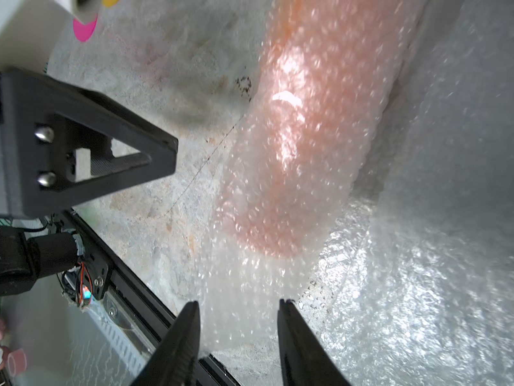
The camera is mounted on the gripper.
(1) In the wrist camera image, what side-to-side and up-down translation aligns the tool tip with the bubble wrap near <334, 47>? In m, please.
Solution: right: 0.052 m; up: 0.100 m
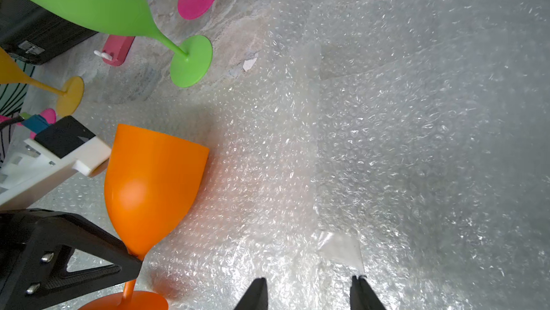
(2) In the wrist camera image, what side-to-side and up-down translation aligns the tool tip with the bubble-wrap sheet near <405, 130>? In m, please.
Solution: right: 0.087 m; up: 0.034 m
